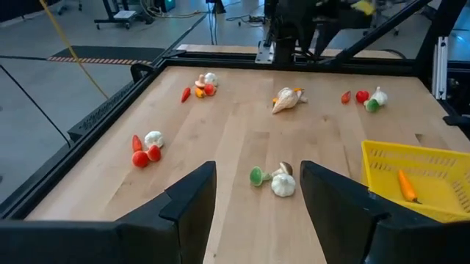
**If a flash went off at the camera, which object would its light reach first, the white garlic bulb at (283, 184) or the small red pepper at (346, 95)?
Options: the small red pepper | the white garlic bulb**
the white garlic bulb

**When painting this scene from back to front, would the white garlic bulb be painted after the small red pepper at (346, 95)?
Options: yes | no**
yes

